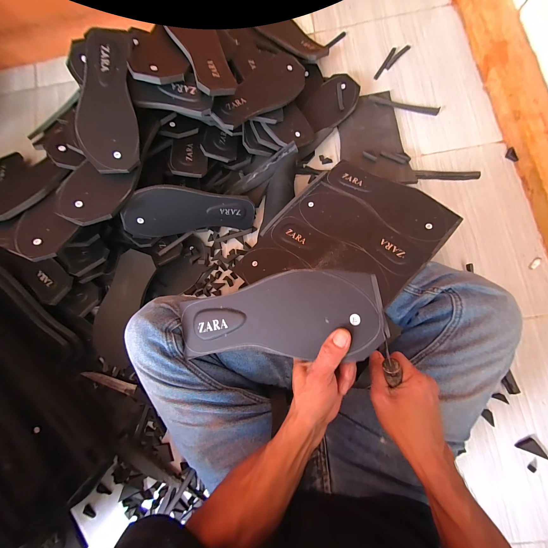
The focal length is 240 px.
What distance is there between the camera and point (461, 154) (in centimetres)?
54.4

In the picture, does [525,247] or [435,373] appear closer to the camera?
[435,373]

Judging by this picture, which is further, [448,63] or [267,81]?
[448,63]

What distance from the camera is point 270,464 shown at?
0.865 ft

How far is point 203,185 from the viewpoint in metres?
0.537

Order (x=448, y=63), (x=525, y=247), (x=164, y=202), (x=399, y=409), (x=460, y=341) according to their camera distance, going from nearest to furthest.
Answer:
(x=399, y=409) < (x=460, y=341) < (x=164, y=202) < (x=525, y=247) < (x=448, y=63)

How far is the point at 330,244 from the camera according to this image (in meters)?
0.446

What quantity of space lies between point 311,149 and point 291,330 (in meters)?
0.456

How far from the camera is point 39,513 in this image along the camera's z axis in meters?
0.374

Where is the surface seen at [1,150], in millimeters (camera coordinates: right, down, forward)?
(-726, -330, 627)

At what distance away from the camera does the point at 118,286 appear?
1.591ft

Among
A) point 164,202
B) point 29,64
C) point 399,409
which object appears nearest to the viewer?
point 399,409

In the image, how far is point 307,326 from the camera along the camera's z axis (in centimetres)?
26.6

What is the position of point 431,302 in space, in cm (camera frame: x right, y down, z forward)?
(24.6, 4.5, 36.8)

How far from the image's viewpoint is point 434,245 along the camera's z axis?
403 millimetres

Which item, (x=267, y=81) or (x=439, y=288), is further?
(x=267, y=81)

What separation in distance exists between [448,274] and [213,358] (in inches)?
15.41

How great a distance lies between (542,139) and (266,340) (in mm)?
731

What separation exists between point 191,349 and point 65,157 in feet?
1.420

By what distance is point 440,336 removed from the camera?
1.159 feet

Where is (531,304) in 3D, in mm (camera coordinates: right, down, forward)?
(540, 64, 495)

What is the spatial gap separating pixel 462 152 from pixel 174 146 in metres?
0.643

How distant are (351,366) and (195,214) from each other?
415mm
